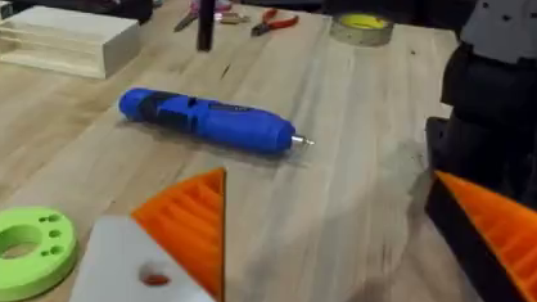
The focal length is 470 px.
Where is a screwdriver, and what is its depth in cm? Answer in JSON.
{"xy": [246, 127], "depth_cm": 48.6}
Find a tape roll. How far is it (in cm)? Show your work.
Pixel: (360, 28)
Endpoints: (333, 25), (391, 33)
Size in the image = √((391 − 333)² + (33 − 25)²) = 59 px
Actual size ≈ 9.8 cm
Depth = focal length × actual size / size in the image = 470 × 9.8 / 59 = 78.1 cm
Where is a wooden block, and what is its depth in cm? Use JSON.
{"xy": [82, 44], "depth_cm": 64.5}
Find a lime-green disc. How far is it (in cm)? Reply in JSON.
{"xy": [5, 275], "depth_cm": 33.3}
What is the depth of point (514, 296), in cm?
15.0
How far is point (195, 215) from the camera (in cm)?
16.9
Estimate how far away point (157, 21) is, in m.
0.869
